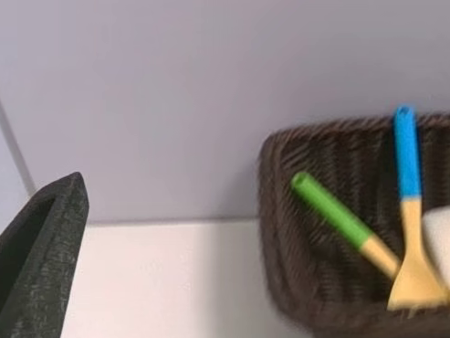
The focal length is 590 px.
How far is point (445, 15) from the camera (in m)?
0.422
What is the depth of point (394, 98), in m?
0.466
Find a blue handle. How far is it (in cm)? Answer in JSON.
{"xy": [402, 119], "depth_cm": 45.0}
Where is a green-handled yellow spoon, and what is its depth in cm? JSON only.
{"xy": [342, 219], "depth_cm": 44.3}
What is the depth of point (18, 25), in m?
0.452
